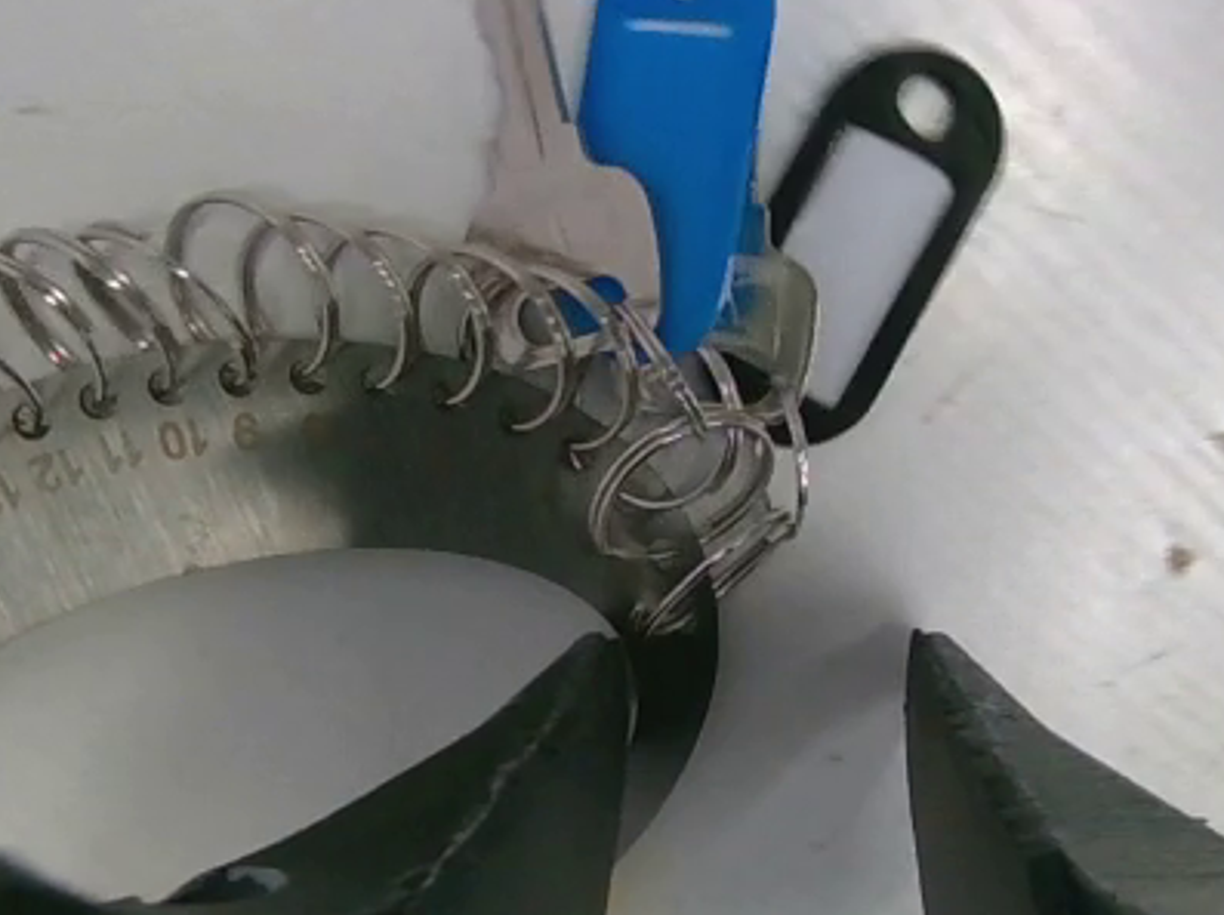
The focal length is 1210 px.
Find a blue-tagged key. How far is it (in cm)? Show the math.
Pixel: (685, 20)
Endpoints: (577, 124), (752, 138)
Span in pixels = √((752 − 577)² + (138 − 124)²) = 176 px
Actual span ≈ 2.0 cm
Distance = focal length × actual span ÷ span in pixels = 1210 × 2.0 ÷ 176 = 13.8 cm
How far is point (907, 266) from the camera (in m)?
0.14
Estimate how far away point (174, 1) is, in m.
0.13
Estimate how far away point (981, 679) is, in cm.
12.5
